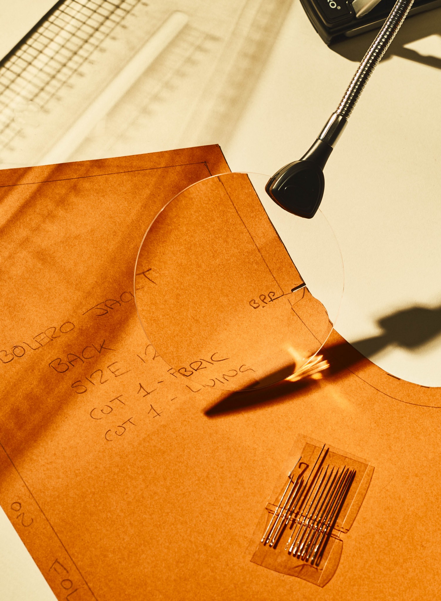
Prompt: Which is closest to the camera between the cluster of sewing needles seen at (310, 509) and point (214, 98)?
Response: Should be the cluster of sewing needles seen at (310, 509).

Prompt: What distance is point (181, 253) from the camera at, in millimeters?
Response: Its depth is about 237 mm.

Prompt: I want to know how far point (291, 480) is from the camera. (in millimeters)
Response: I'd estimate 211 mm.

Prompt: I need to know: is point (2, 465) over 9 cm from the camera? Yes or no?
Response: yes

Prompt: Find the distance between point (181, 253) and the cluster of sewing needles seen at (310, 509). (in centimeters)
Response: My estimate is 13 cm.

